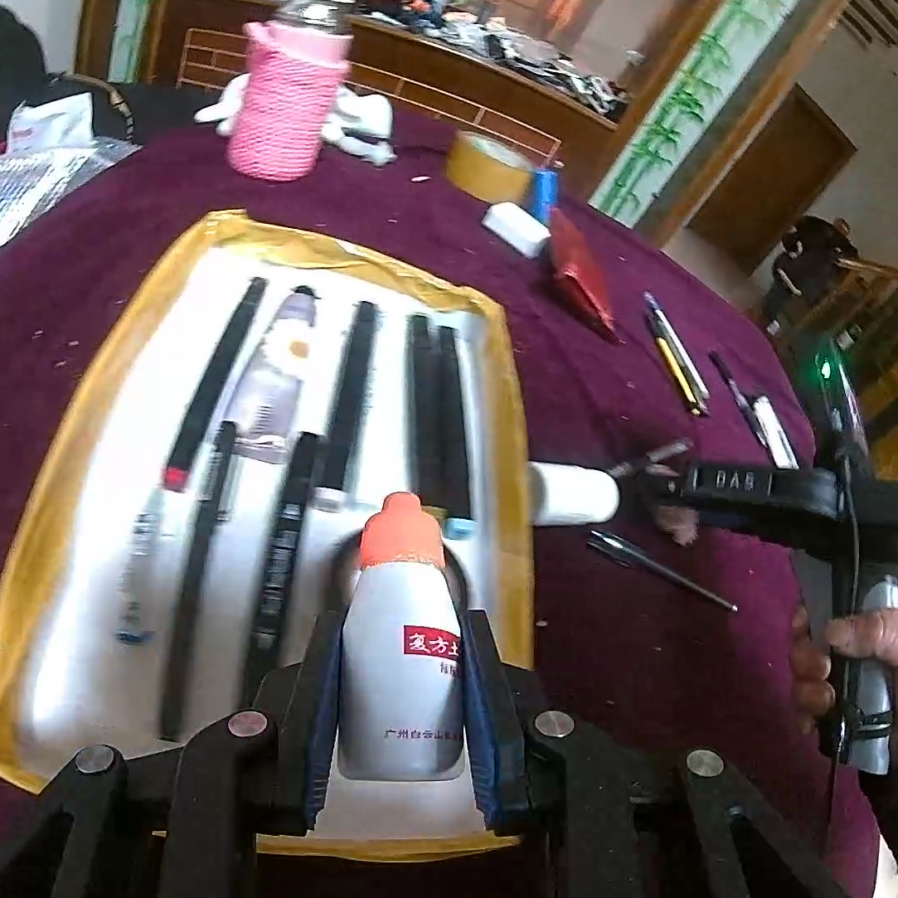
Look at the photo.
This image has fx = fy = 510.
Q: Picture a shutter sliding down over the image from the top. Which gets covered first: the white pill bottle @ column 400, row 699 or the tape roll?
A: the tape roll
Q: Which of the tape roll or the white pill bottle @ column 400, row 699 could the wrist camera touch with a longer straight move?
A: the tape roll
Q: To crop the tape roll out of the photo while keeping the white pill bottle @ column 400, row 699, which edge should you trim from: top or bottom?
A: top
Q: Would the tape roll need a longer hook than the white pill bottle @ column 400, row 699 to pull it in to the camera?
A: yes
